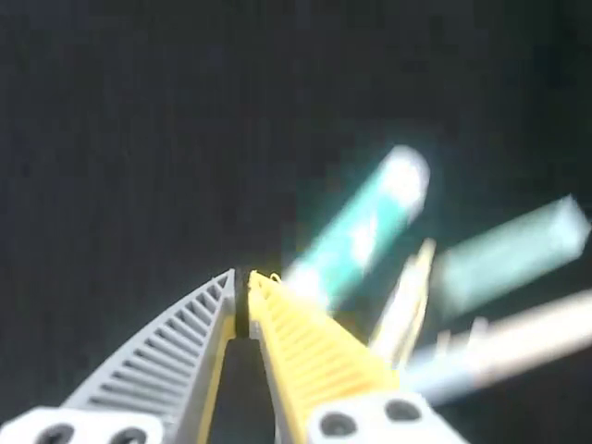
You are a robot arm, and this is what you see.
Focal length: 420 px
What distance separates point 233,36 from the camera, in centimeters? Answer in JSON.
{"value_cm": 23.9}
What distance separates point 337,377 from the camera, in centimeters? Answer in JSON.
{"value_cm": 8.6}
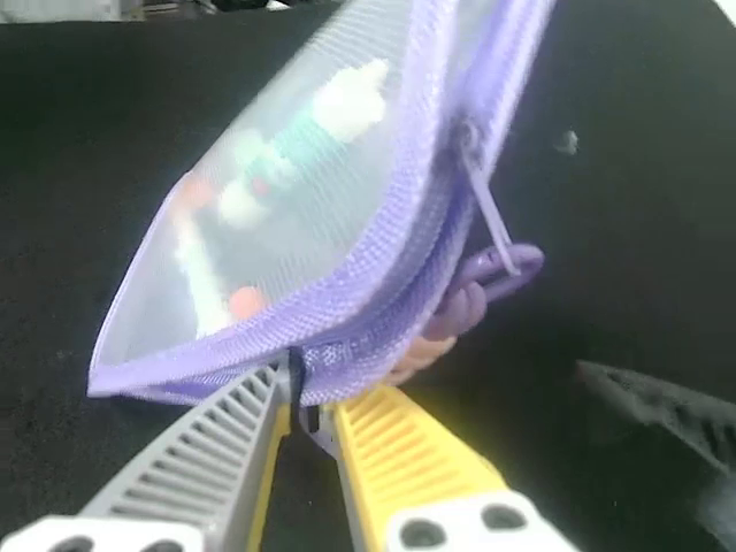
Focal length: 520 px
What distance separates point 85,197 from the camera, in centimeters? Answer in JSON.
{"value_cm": 28.6}
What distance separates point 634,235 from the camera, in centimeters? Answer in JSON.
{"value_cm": 34.0}
